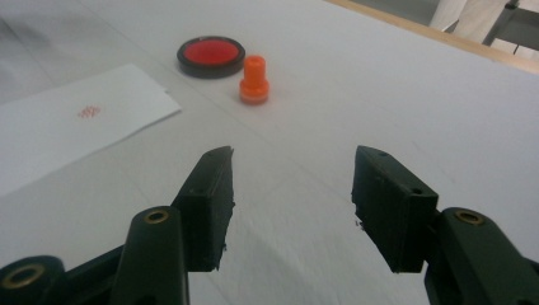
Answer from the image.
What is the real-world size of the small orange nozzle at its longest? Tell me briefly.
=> 3.9 cm end to end.
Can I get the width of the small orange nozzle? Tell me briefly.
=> Just about 1.8 cm.
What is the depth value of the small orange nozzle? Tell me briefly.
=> 23.3 cm, roughly.
